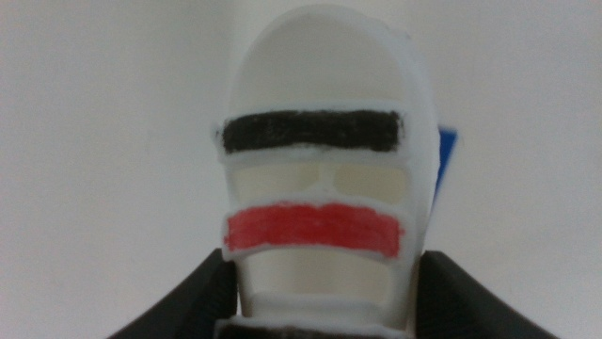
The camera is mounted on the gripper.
Which has the larger depth value, the spot at pixel (411,174) or the spot at pixel (303,323)?
the spot at pixel (411,174)
Can the camera see the shoe right now? Reply YES or NO.
YES
